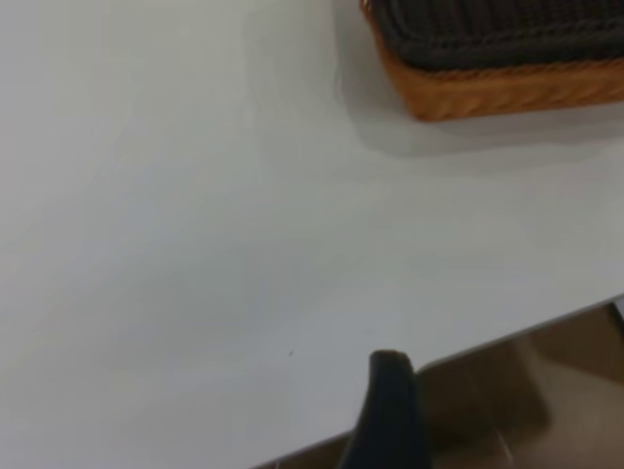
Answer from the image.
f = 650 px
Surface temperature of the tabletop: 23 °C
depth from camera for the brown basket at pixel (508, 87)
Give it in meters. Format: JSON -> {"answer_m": 0.502}
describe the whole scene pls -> The view is mostly a plain white surface, with a brown object with a black top partly visible at the upper right. A dark, blurry gripper part comes in at the bottom, and a brown area shows past the table edge at the lower right.
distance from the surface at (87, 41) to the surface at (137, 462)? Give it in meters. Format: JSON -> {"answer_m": 0.374}
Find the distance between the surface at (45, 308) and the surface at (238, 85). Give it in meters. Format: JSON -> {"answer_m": 0.248}
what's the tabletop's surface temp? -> The tabletop's surface is at 23 °C.
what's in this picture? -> A white tabletop with part of a brown and black basket-like object on it, and a dark gripper part poking in from the bottom.
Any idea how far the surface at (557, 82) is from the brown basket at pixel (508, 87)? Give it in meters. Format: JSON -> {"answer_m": 0.039}
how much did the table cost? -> Can't tell from the photo.
